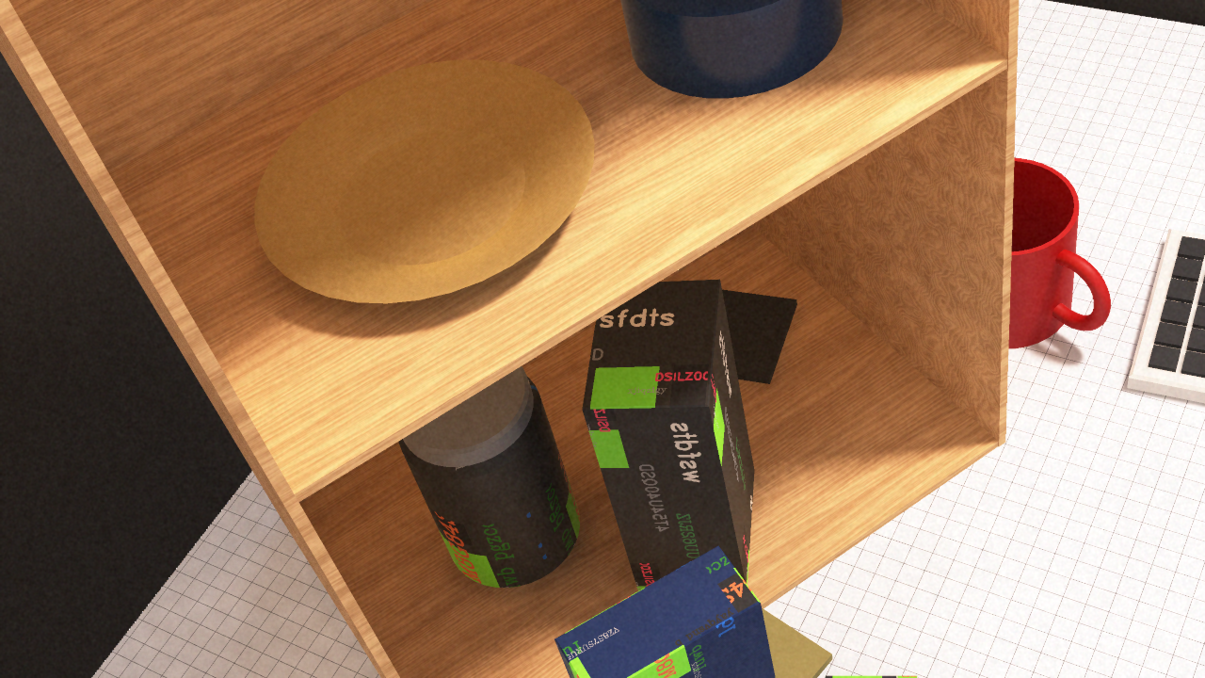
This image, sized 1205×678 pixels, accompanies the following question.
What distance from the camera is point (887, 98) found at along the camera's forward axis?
0.70 m

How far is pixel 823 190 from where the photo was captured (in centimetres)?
94.3

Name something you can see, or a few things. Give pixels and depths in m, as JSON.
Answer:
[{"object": "box", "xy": [671, 428], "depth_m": 0.769}]

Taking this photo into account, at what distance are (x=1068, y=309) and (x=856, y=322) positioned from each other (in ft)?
0.44

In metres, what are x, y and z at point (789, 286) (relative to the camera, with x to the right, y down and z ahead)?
(0.127, -0.036, 1.030)

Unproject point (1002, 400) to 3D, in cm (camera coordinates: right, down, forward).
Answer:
(23.4, 3.6, 88.9)

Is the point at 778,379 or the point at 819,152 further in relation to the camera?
the point at 778,379

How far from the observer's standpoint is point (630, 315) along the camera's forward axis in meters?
0.80

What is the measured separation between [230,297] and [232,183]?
7.9 centimetres

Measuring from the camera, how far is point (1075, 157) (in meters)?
1.07

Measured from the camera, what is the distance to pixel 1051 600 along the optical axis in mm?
849

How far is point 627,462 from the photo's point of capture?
79.6cm

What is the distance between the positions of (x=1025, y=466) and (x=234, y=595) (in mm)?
494

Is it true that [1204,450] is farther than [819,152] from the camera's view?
Yes

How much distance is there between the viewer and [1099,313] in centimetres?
91.5

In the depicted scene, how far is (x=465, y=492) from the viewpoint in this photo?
32.77 inches

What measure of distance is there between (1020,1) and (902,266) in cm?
39.0

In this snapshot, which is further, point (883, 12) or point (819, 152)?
point (883, 12)
